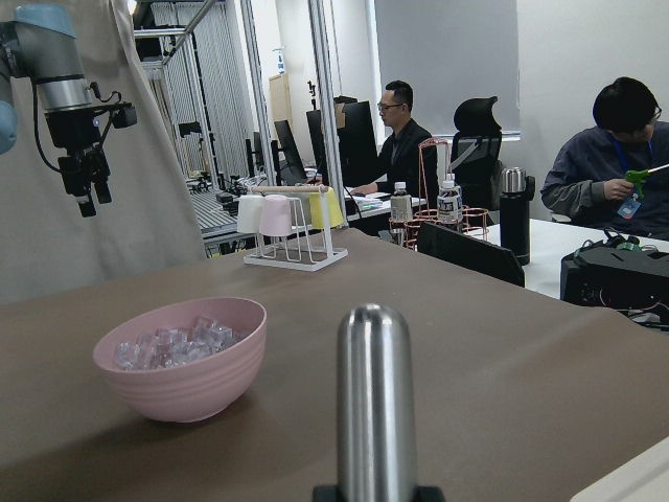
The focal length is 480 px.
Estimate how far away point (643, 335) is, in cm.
61.5
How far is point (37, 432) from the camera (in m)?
0.573
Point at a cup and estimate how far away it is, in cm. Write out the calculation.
Position in the image: (275, 219)
Edges: (275, 195), (275, 235)
Size in pixels = 235 − 195 = 40 px
Physical size ≈ 9.2 cm
Distance from the camera = focal length × physical size ÷ size in pixels = 480 × 9.2 ÷ 40 = 110.4 cm
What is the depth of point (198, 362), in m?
0.491
